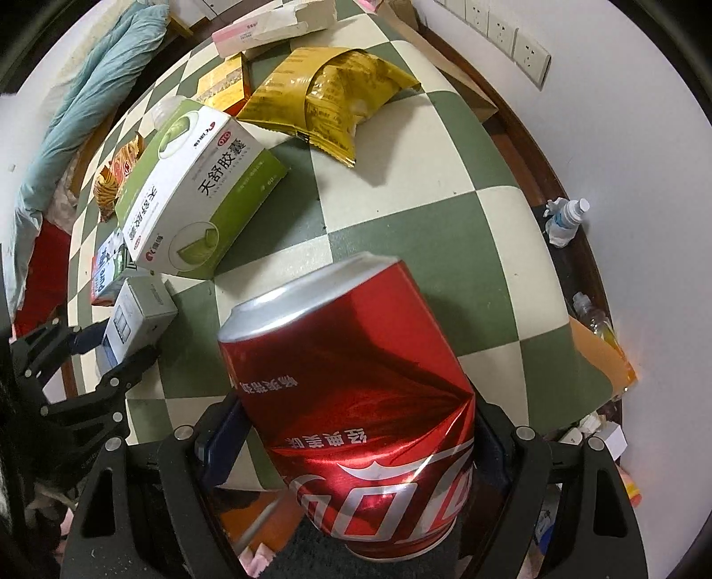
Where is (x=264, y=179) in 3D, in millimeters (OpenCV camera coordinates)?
(-50, -68, 136)

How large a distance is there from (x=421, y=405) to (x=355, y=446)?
0.075ft

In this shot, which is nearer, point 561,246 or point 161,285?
point 161,285

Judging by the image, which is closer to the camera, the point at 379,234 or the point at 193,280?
the point at 379,234

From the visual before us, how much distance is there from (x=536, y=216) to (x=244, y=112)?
57.5cm

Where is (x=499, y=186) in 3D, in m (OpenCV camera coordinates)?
(0.072, -0.058, 0.114)

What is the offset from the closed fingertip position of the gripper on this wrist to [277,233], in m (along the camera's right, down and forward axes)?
(-0.043, -0.075, 0.016)

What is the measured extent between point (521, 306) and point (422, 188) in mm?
74

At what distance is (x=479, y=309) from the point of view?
11.5 centimetres

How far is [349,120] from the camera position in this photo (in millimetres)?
116

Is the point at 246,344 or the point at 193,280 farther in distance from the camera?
the point at 193,280

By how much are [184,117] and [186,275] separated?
0.302 feet

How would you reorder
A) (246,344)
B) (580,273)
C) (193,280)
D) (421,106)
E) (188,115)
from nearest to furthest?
(246,344)
(188,115)
(421,106)
(193,280)
(580,273)

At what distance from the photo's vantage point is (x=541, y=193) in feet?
1.548

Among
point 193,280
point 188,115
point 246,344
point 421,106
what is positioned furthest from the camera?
point 193,280

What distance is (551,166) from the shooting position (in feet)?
1.322

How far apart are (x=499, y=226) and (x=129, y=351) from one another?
9.10 inches

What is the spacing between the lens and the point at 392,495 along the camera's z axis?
0.066m

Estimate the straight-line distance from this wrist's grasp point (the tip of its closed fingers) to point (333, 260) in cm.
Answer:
5.9

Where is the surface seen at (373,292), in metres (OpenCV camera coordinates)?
(0.005, -0.003, 0.072)

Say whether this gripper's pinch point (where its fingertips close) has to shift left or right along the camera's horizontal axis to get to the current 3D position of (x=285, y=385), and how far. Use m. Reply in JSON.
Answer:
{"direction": "left", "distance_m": 0.021}

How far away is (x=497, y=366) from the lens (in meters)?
0.111

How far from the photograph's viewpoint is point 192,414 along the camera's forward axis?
0.156m

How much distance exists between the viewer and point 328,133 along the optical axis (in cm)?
11.6

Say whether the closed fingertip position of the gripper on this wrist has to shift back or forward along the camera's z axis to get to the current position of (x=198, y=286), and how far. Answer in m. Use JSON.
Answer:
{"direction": "forward", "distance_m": 0.030}

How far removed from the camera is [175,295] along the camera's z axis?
166 mm

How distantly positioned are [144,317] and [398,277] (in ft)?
0.496
